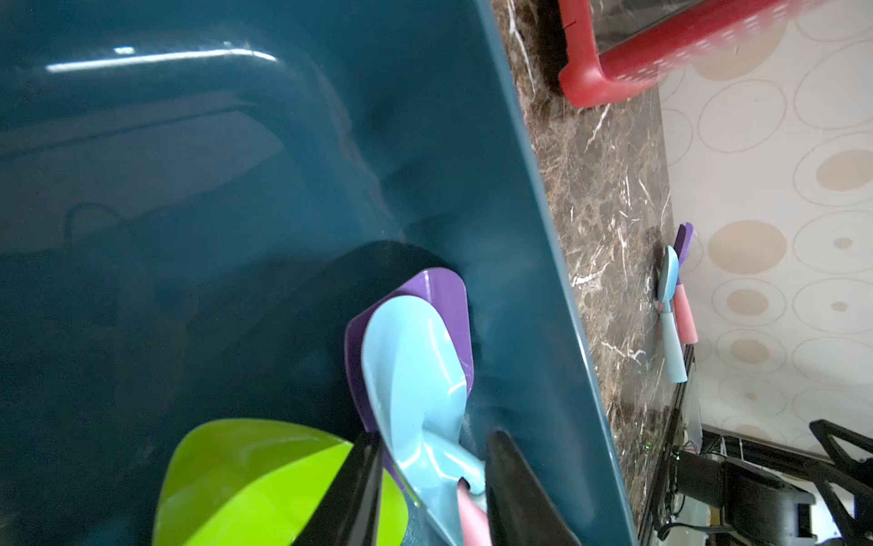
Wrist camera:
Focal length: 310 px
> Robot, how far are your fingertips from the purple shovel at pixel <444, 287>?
58 mm
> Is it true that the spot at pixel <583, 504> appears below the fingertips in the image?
yes
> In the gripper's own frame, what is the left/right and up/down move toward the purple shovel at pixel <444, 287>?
right by 5 mm, up by 23 mm
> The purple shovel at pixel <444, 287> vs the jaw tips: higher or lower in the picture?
higher
